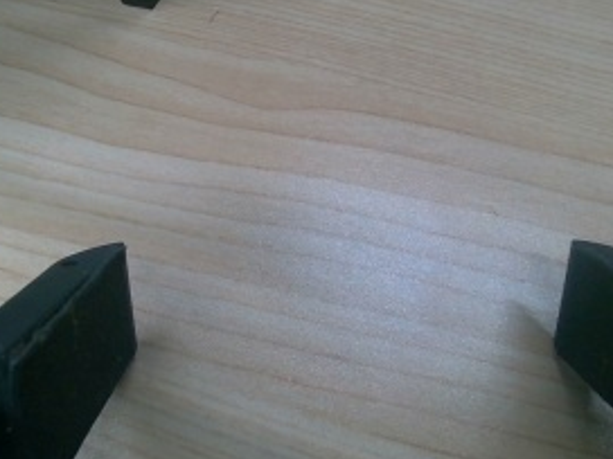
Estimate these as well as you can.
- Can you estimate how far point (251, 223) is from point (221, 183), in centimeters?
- 1.2 cm
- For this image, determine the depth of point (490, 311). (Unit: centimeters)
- 9.6 cm
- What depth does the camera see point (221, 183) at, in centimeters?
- 10.7 cm
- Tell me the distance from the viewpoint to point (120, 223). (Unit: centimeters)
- 10.3 cm
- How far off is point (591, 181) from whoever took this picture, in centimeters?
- 10.8 cm
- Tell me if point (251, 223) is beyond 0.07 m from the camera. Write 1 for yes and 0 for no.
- 1
